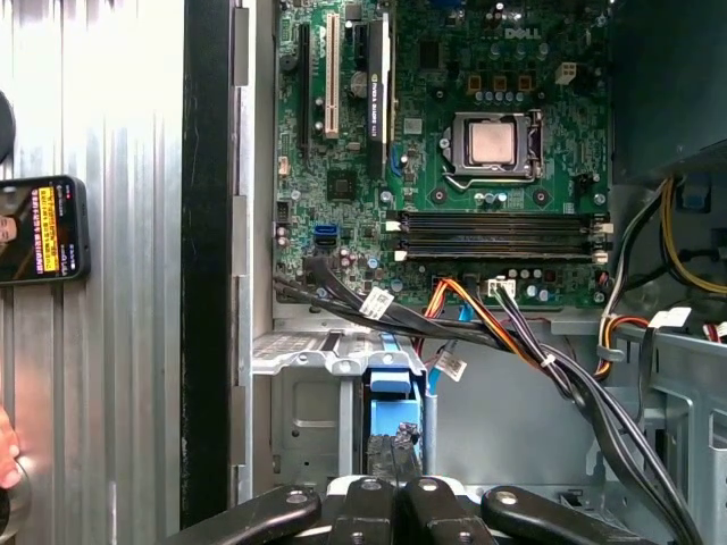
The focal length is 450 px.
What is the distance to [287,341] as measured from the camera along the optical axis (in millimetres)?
272

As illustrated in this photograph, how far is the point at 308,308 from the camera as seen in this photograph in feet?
1.12

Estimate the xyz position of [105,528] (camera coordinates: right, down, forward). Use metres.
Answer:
(-0.204, 0.198, 0.350)

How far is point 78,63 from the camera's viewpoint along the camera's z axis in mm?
347

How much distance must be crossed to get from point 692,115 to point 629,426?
18.1cm

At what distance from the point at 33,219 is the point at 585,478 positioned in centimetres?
46.9

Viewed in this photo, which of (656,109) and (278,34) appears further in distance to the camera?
(278,34)

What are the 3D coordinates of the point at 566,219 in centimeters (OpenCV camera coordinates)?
(14.6, -4.2, 32.3)

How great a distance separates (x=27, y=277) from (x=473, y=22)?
1.258 feet

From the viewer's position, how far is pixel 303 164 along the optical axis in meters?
0.33

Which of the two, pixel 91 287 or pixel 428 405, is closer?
pixel 428 405

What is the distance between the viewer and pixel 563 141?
1.078 feet

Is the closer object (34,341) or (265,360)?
(265,360)

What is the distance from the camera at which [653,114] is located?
0.953ft

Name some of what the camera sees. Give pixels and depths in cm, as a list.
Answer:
- square metallic processor socket (494, 141): 32.4 cm
- green motherboard (454, 149): 32.5 cm
- phone (44, 231): 33.4 cm

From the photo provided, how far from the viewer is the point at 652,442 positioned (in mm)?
334

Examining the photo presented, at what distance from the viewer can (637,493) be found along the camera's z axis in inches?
8.83

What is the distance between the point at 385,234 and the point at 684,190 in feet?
0.76
